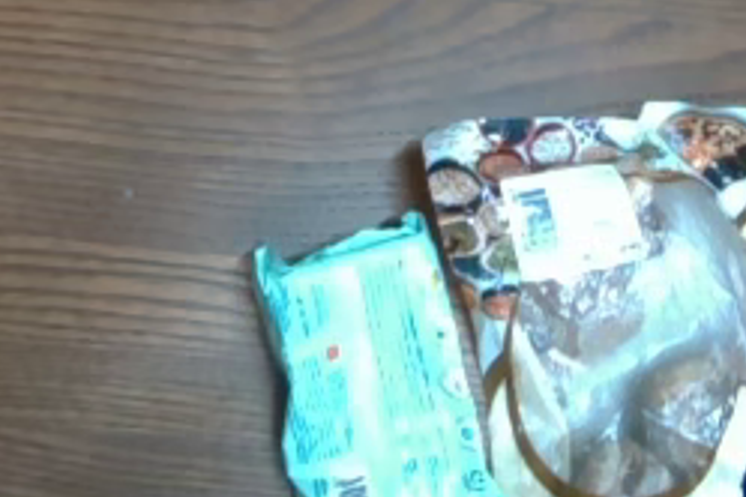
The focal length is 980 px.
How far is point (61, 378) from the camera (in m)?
0.379
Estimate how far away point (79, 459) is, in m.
0.372
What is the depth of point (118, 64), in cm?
41.0
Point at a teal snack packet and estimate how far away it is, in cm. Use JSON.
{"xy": [384, 459], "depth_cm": 36.0}
